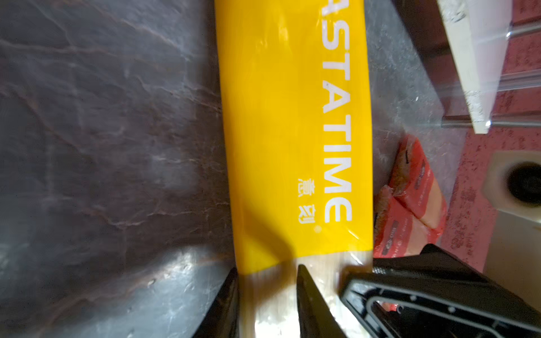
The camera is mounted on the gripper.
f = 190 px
Input: Suppose a hand passes sideways just in front of the lens, blocking the red pack at <414, 184> later than the yellow pack at <292, 47>. From which side, right or left, did it enter?
Output: left
Input: Putting the yellow pack at <292, 47> and the red pack at <414, 184> in a lunchbox without changing their sideways order in the image, on which side does the yellow pack at <292, 47> end up: right or left?
Output: left
Input: Assuming the yellow pack at <292, 47> and the red pack at <414, 184> were identical in real size, which would cover fewer pixels, the red pack at <414, 184> or the yellow pack at <292, 47>?
Output: the red pack
